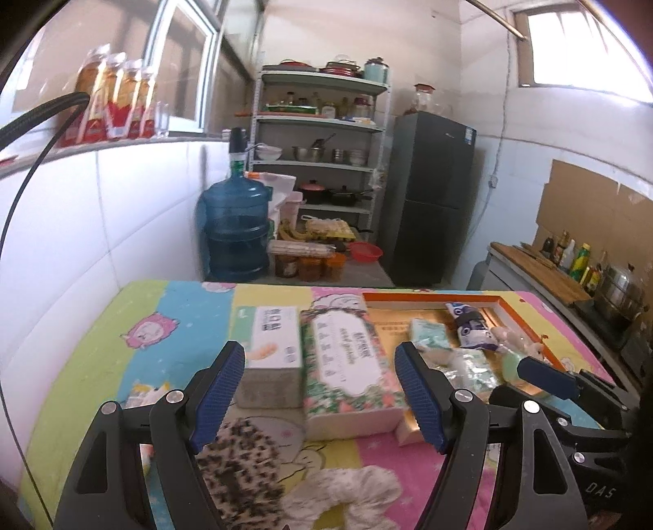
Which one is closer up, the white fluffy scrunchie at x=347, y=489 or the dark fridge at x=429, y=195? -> The white fluffy scrunchie
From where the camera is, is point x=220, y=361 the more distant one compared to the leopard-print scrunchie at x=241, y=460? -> No
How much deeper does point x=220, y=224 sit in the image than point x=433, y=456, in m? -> 0.701 meters
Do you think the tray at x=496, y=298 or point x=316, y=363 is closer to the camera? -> Point x=316, y=363
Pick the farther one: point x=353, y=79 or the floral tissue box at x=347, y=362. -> Point x=353, y=79
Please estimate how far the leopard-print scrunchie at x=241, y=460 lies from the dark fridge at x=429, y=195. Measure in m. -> 2.016 meters
